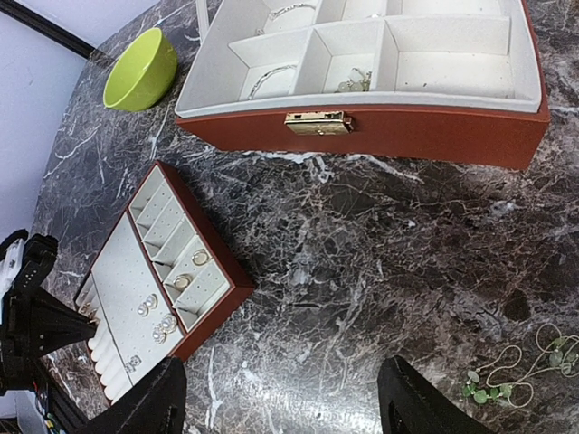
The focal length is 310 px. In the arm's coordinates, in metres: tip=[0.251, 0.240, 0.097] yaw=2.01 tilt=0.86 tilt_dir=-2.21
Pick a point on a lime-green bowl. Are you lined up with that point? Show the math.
Lime-green bowl: pixel (141, 77)
Spot straight below the gripper: (356, 343)
Offset right in the image ≈ -0.189 m
Offset up in the image ≈ 0.245 m
Image right, in the arm's axes = (cos(yaw), sin(yaw)) = (cos(2.01), sin(2.01)) = (-0.425, 0.905)
Image up, in the arm's axes = (-sin(yaw), cos(yaw)) = (-0.905, -0.425)
Move = offset right × image right + offset up × image up = -0.189 × (-0.425, 0.905) + 0.245 × (-0.905, -0.425) = (-0.141, -0.275) m
New position = tip + move = (0.251, 0.240) + (-0.141, -0.275) = (0.110, -0.035) m
Length of the move = √((-0.141)² + (-0.275)²) = 0.309 m
Lined up (within 0.02 m)? 0.309 ≥ 0.02, so no
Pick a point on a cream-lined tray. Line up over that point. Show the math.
Cream-lined tray: pixel (164, 255)
Spot straight below the gripper: (356, 343)
Offset right in the image ≈ -0.148 m
Offset up in the image ≈ 0.062 m
Image right, in the arm's axes = (cos(yaw), sin(yaw)) = (cos(2.01), sin(2.01)) = (-0.425, 0.905)
Image up, in the arm's axes = (-sin(yaw), cos(yaw)) = (-0.905, -0.425)
Move = offset right × image right + offset up × image up = -0.148 × (-0.425, 0.905) + 0.062 × (-0.905, -0.425) = (0.007, -0.160) m
New position = tip + move = (0.251, 0.240) + (0.007, -0.160) = (0.258, 0.080) m
Length of the move = √(0.007² + (-0.160)²) = 0.160 m
Already lined up (within 0.02 m)? 0.160 ≥ 0.02, so no
